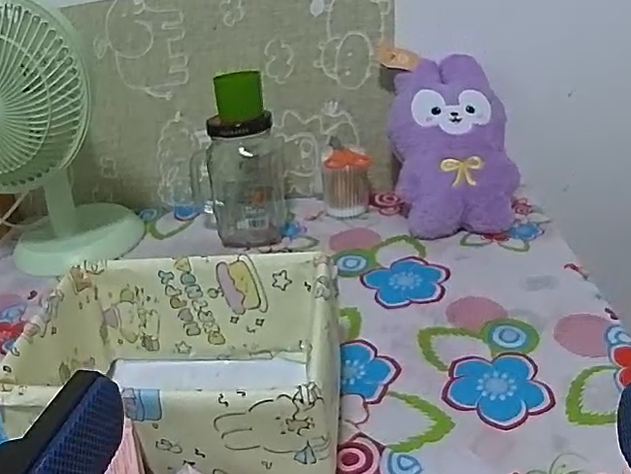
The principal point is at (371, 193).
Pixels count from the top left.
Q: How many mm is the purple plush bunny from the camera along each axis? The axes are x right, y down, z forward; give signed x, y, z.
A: [95, -30, 640]
